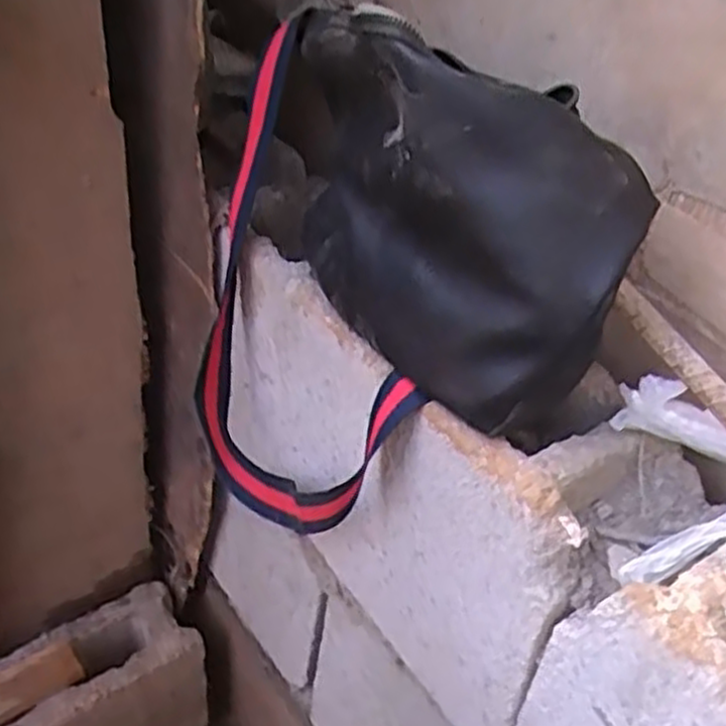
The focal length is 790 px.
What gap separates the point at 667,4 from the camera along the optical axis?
37.4 cm

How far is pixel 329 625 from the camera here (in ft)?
2.031

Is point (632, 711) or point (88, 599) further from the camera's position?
point (88, 599)

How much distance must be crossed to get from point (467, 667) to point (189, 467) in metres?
0.364

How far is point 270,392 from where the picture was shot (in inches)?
22.08

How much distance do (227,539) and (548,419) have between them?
412mm

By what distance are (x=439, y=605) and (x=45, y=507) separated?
41.2 cm

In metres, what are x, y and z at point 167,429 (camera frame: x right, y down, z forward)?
(-0.175, 0.059, 0.708)

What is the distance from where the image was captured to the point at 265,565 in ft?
2.281

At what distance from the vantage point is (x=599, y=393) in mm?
443

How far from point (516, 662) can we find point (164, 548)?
0.523 metres

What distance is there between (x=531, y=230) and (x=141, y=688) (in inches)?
24.55

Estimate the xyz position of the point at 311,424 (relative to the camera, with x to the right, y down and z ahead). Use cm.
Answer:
(-3.4, 4.0, 52.0)

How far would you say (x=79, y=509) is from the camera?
72.9 cm

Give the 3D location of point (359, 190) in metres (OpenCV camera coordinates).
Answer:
(-0.002, -0.098, 0.448)

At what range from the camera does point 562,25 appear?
43.6 cm

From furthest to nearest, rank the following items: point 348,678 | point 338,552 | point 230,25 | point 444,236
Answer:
point 230,25
point 348,678
point 338,552
point 444,236

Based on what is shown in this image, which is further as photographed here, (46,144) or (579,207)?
(46,144)

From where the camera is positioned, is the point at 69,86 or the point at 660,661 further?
the point at 69,86

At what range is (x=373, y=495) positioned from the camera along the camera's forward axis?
18.75 inches

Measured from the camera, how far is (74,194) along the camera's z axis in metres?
0.532

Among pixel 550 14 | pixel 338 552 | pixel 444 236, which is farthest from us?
pixel 338 552
